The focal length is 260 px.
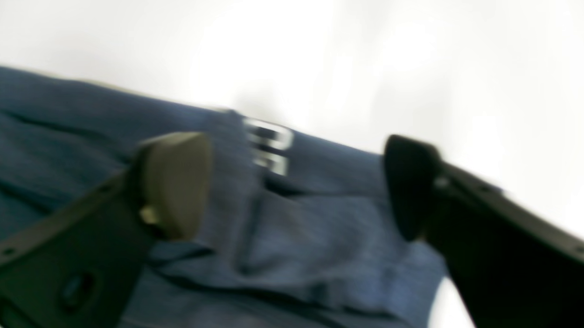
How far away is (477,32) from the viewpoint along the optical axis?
0.748ft

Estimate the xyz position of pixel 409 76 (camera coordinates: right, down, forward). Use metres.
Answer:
(0.104, -0.077, 0.225)

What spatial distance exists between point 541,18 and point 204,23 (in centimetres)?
30.7

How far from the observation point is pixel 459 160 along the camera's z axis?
0.223 meters

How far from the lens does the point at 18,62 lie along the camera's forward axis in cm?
21.5

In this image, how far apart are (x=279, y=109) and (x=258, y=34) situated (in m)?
0.069

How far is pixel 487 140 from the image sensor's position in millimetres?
224

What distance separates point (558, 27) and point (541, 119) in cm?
9.1

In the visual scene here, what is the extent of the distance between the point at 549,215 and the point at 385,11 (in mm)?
234

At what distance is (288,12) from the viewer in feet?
0.737

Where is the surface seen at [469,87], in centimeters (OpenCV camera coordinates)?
(15.8, -6.8, 22.5)

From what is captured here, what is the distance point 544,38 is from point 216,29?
0.297 meters

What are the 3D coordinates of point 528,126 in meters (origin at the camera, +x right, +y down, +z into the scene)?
(0.212, -0.034, 0.224)

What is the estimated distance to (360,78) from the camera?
22.5 centimetres

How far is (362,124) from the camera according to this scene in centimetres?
22.2

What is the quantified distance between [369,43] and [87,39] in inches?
9.57

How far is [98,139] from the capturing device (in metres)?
0.157

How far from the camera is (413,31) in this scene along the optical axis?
22.7cm
